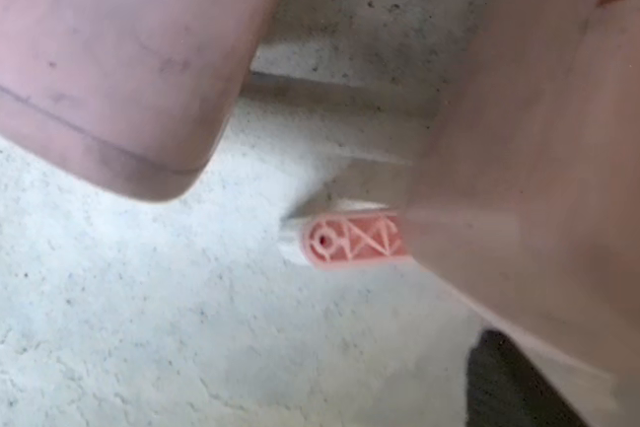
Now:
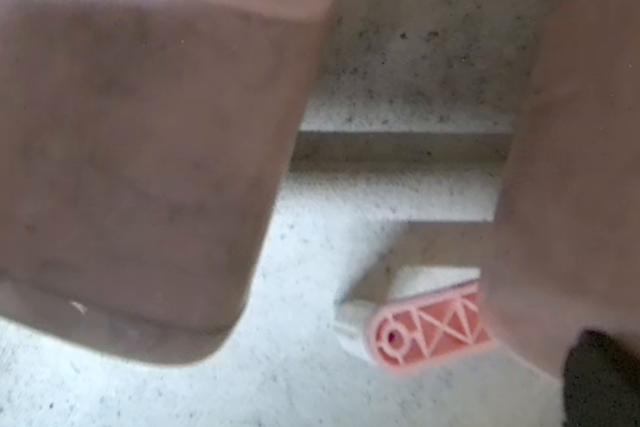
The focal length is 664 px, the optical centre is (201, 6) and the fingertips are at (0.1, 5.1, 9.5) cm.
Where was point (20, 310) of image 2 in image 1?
[31, 133]
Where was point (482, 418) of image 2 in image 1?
[391, 329]
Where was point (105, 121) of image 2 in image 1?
out of view
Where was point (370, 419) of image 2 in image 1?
[296, 320]
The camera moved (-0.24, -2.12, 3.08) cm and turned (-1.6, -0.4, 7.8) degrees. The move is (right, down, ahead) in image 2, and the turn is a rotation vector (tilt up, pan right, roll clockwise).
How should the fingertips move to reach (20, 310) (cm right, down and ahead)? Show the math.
Match in image 1: (31, 133)
Lens distortion: small
Corrected for the turn = (31, 133) rotated by (1.6, 0.4, -7.8) degrees = (54, 135)
Shift in y = 135 - 310 = -175 px
Pixels from centre = 135 - 6 = 129 px
Depth = (focal length * move down - pixels from centre * move ahead) / shift = (664 * (-2.12) - 129 * 3.08) / (-175) = (-1407.68 - 397.32) / (-175) = -1805 / (-175) = 10.3 cm
Right of the camera: about -2.8 cm
Down from the camera: about 4.4 cm
Offset = (right, down, depth) - fingertips = (-2.8, 4.4, 10.3) - (0.1, 5.1, 9.5) = (-2.9, -0.7, 0.8) cm
Would closing now pinch that exact spot? maybe
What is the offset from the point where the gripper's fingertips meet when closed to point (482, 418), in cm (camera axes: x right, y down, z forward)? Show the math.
Match in image 1: (391, 329)
Lens distortion: small
Corrected for the turn = (391, 329) rotated by (1.6, 0.4, -7.8) degrees = (434, 279)
Shift in y = 279 - 418 = -139 px
Pixels from centre = 279 - 6 = 273 px
Depth = (focal length * move down - pixels from centre * move ahead) / shift = (664 * (-2.12) - 273 * 3.08) / (-139) = (-1407.68 - 840.84) / (-139) = -2248.52 / (-139) = 16.2 cm
Right of the camera: about 6.9 cm
Down from the camera: about 9.4 cm
Offset = (right, down, depth) - fingertips = (6.9, 9.4, 16.2) - (0.1, 5.1, 9.5) = (6.8, 4.3, 6.7) cm
Would closing now pinch that exact spot? no
